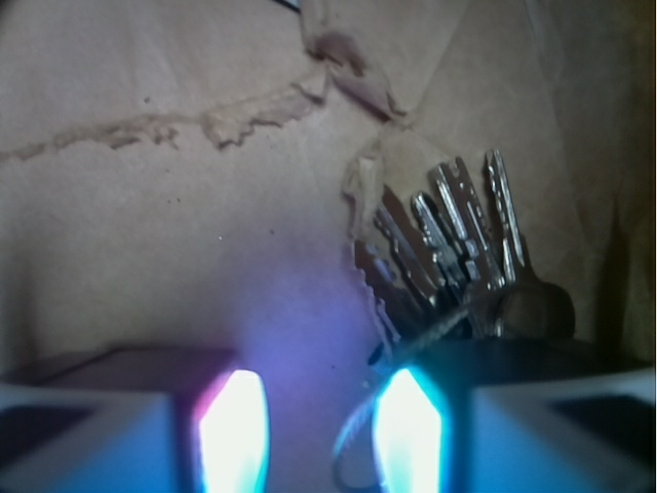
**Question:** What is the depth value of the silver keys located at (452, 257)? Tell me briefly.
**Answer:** The silver keys located at (452, 257) sits 7 cm from the camera.

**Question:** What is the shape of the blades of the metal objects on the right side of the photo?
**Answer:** The blades are long and narrow, with jagged, notched edges.

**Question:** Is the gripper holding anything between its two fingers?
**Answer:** No, nothing is visible between them.

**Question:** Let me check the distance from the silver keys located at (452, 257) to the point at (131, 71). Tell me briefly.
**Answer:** Straight-line distance, the silver keys located at (452, 257) to the point at (131, 71): 7 cm.

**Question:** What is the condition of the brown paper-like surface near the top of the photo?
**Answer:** The surface is torn, with ragged and curling edges.

